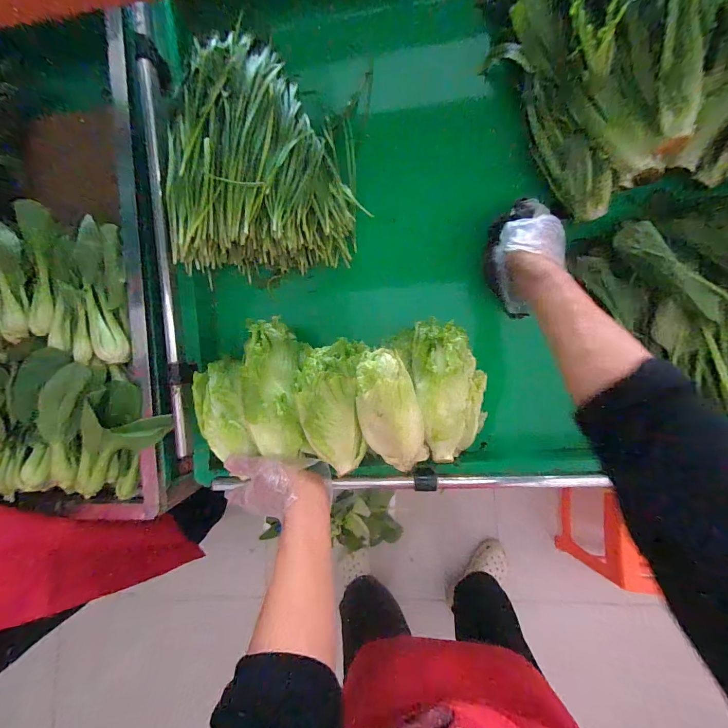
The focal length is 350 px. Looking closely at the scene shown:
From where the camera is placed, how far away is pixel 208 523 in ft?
2.392

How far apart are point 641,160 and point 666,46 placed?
110 millimetres

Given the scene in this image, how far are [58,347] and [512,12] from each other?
0.779 metres

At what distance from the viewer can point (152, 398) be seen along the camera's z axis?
1.715 feet

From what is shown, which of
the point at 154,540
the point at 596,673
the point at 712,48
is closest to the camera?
the point at 712,48

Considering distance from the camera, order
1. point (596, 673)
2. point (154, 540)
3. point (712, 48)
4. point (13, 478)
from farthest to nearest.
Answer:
1. point (596, 673)
2. point (154, 540)
3. point (13, 478)
4. point (712, 48)

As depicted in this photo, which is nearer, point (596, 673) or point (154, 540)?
point (154, 540)

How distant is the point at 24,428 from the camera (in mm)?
490

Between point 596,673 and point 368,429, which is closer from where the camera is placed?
point 368,429

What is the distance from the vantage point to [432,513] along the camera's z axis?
120.3 cm

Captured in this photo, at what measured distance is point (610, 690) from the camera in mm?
889

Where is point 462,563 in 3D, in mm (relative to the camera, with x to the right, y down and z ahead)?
(327, 660, 1146)

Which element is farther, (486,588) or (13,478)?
(486,588)

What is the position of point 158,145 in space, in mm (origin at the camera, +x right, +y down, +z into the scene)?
(-281, -297, 473)

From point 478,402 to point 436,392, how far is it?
9.1 cm

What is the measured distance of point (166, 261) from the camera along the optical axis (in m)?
0.481

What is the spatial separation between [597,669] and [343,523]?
0.772 metres

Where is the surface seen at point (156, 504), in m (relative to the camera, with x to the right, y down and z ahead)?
(-0.314, 0.212, 0.526)

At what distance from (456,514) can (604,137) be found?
110.1cm

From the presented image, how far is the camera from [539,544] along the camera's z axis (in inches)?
42.95

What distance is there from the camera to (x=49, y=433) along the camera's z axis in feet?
1.579

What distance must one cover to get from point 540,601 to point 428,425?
969mm

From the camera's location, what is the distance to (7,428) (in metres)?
0.487
